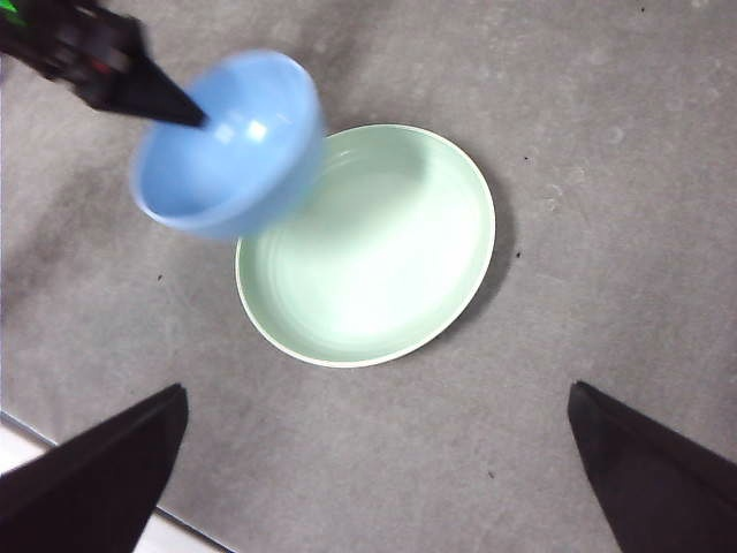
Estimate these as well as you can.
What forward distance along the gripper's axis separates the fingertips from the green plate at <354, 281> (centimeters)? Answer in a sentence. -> The forward distance from the fingertips along the tool axis to the green plate at <354, 281> is 26.0 cm.
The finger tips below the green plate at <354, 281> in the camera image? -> Yes.
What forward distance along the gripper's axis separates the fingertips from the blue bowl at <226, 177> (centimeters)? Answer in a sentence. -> The forward distance from the fingertips along the tool axis to the blue bowl at <226, 177> is 29.8 cm.
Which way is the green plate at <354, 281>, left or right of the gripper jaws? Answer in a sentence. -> To reach the green plate at <354, 281>, the hand has to go left.
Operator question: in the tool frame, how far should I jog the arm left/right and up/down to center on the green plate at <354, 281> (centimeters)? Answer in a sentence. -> Aligning the claw with the green plate at <354, 281> in the end effector's frame takes 1.8 cm left and 7.5 cm down.
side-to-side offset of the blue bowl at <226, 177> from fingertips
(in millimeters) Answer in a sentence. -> The side offset from the fingertips to the blue bowl at <226, 177> works out to 117 mm left.
